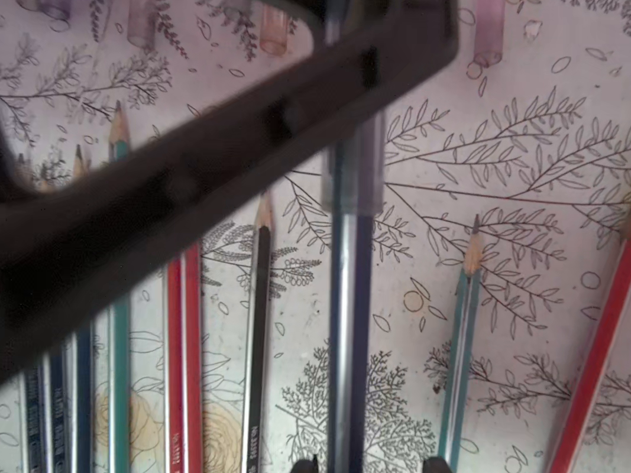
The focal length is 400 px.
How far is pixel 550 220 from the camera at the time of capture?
134 mm

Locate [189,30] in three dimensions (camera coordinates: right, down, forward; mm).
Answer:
(-51, -80, 180)

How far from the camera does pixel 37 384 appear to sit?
18.3 centimetres

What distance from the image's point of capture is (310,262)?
0.157m

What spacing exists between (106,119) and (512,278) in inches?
7.02

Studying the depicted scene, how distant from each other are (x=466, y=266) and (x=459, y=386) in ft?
0.133

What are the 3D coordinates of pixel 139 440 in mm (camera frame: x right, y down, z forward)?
(-71, 79, 171)

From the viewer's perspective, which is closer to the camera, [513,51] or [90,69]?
[513,51]

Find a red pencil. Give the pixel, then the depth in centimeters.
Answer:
[587,379], 12.5 centimeters

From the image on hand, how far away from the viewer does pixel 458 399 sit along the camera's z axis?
13.6cm

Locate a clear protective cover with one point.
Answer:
[353, 175]

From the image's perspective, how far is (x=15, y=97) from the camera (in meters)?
0.201

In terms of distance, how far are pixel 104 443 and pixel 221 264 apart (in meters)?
0.087

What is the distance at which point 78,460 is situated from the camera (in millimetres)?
172

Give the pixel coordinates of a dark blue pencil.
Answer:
(350, 342)

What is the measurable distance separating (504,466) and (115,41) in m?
0.224

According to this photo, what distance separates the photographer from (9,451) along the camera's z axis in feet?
0.616

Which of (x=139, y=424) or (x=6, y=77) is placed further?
(x=6, y=77)

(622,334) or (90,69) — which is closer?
(622,334)

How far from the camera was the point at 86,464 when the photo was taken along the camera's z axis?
173 millimetres
